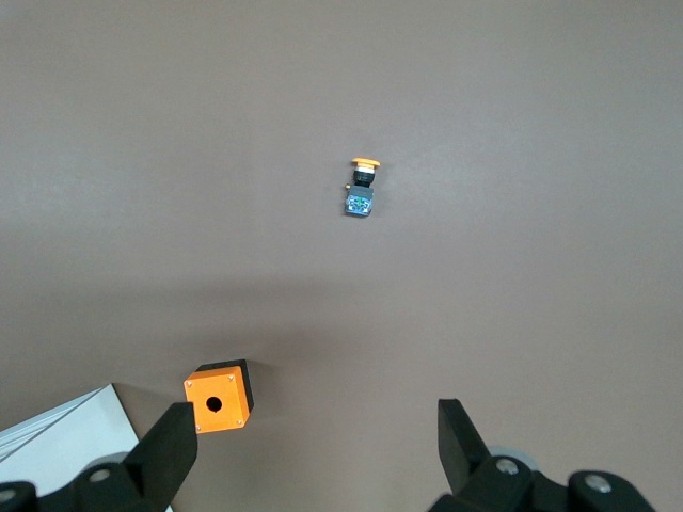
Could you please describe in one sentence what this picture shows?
A small push-button-like part with an orange cap and a blue base lies on a plain grey-beige surface, with an orange and black box, a white object and the black gripper fingers near the bottom edge.
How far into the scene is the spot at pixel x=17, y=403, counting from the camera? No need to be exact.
25 inches
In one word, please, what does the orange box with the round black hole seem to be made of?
Plastic
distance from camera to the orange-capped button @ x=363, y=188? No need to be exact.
22 inches
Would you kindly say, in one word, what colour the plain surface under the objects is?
Grey
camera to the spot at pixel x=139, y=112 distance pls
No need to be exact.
23 inches
